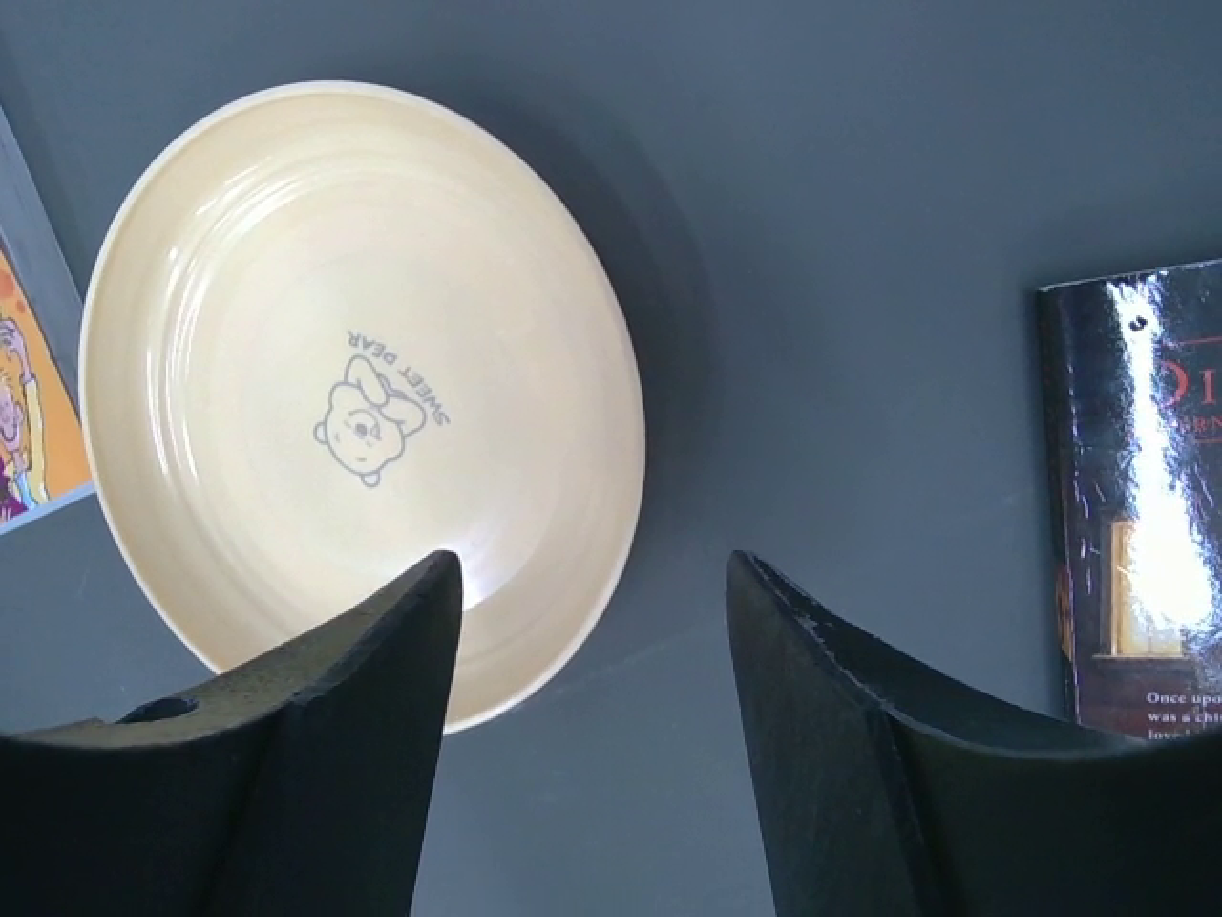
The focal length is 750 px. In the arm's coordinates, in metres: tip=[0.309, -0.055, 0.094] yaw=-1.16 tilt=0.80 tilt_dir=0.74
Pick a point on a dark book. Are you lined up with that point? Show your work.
Dark book: at (1131, 344)
Going straight down, the gripper lands at: (678, 500)
Offset right in the picture ≈ 0.110 m
Offset up in the picture ≈ 0.046 m
Picture right, in the arm's axes = (cos(yaw), sin(yaw)) = (cos(-1.16), sin(-1.16)) = (0.399, -0.917)
Picture up, in the arm's axes = (-sin(yaw), cos(yaw)) = (0.917, 0.399)
Move = offset right * picture right + offset up * picture up = 0.110 * (0.399, -0.917) + 0.046 * (0.917, 0.399) = (0.086, -0.083) m
Goal = tip + move = (0.309, -0.055) + (0.086, -0.083) = (0.395, -0.138) m
Distance to move = sqrt(0.086^2 + (-0.083)^2) = 0.120 m
Lined up (within 0.02 m)? 0.120 >= 0.02, so no
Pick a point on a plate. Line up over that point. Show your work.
Plate: at (358, 363)
Going straight down, the gripper lands at: (678, 500)
Offset right in the picture ≈ -0.105 m
Offset up in the picture ≈ 0.040 m
Picture right, in the arm's axes = (cos(yaw), sin(yaw)) = (cos(-1.16), sin(-1.16)) = (0.399, -0.917)
Picture up, in the arm's axes = (-sin(yaw), cos(yaw)) = (0.917, 0.399)
Move = offset right * picture right + offset up * picture up = -0.105 * (0.399, -0.917) + 0.040 * (0.917, 0.399) = (-0.005, 0.112) m
Goal = tip + move = (0.309, -0.055) + (-0.005, 0.112) = (0.304, 0.057) m
Distance to move = sqrt((-0.005)^2 + 0.112^2) = 0.112 m
Lined up before the move (within 0.02 m)? 0.112 >= 0.02, so no
